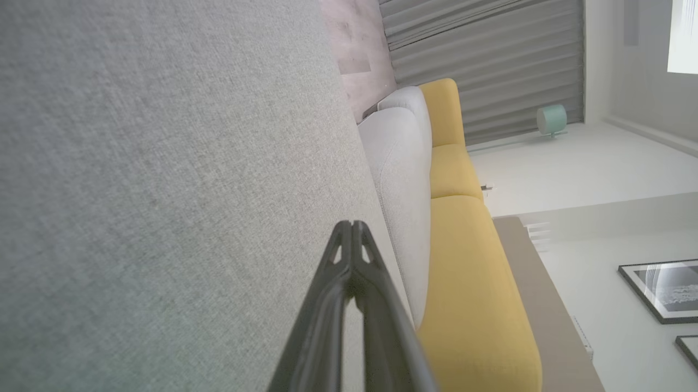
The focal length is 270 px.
Operator: Along the viewing direction, how far away is the point at (256,248)? Round it.
Robot: 17 cm
Operator: Figure out whether the point at (631,140) or the point at (277,160) is nearer the camera.
Robot: the point at (277,160)
Operator: Estimate how far from the lens the point at (598,134) is. Round it.
Robot: 267 cm
Operator: Find the depth of the point at (178,133). Round it.
Robot: 13 cm
Operator: Give the 3D distance separating the point at (256,248) and the point at (277,160). Round it.
Robot: 7 cm
Operator: what depth is the point at (495,255) at
Round it.
Robot: 113 cm
